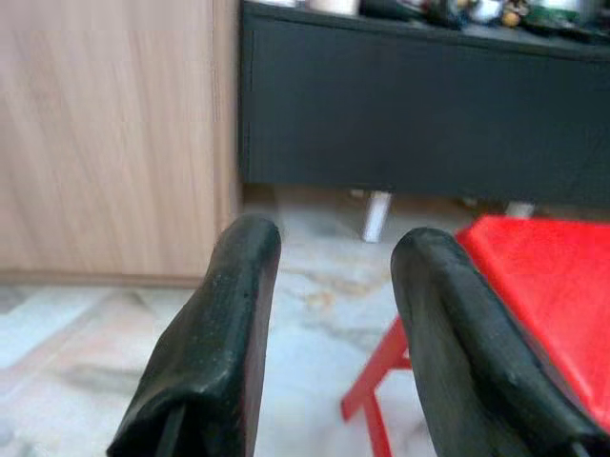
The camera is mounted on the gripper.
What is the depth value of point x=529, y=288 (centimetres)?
Close to 32.6 centimetres.
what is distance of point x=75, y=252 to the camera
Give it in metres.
0.742 metres from the camera.
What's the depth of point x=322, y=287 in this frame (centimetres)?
It's about 95.4 centimetres away.
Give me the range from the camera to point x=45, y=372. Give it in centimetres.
About 69.2 centimetres from the camera.
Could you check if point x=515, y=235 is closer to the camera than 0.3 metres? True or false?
False.
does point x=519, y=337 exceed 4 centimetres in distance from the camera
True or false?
True.
